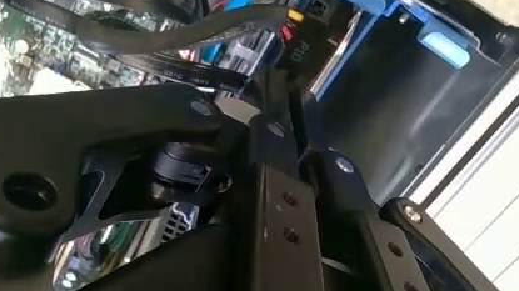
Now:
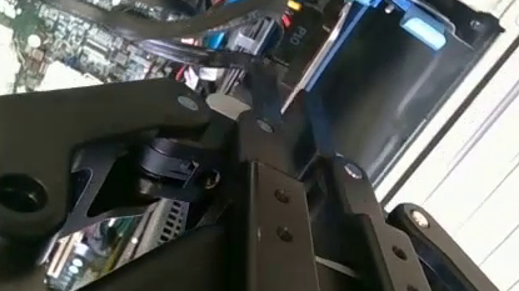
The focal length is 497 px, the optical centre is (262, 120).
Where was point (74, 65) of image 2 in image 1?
[64, 72]
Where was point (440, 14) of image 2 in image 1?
[464, 27]
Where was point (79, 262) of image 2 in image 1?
[72, 276]
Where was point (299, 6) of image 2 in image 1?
[301, 17]
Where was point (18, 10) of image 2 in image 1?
[4, 14]
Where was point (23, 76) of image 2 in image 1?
[10, 83]
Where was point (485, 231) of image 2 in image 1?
[500, 247]
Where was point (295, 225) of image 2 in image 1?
on the gripper
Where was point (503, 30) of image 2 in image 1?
out of view
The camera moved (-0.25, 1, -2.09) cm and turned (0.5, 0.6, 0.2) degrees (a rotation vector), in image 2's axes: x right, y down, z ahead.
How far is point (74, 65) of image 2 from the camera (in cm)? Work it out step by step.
In image 1: (64, 72)
Lens distortion: small
Without the rotation = (64, 72) rotated by (-0.5, -0.6, -0.2) degrees = (58, 77)
Shift in x = 58 - 74 = -16 px
Pixels from centre = 58 - 262 = -204 px
Depth = (focal length · move right - pixels from centre · move ahead) / shift = (497 · (-0.25) - (-204) · (-2.09)) / (-16) = (-124.25 - 426.36) / (-16) = -550.61 / (-16) = 34.4 cm
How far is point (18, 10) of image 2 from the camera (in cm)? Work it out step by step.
In image 1: (4, 14)
Lens distortion: small
Without the rotation = (4, 14) rotated by (-0.5, -0.6, -0.2) degrees = (-3, 19)
Shift in x = -3 - 18 = -21 px
Pixels from centre = -3 - 262 = -265 px
Depth = (focal length · move right - pixels from centre · move ahead) / shift = (497 · (-0.25) - (-265) · (-2.09)) / (-21) = (-124.25 - 553.85) / (-21) = -678.1 / (-21) = 32.3 cm
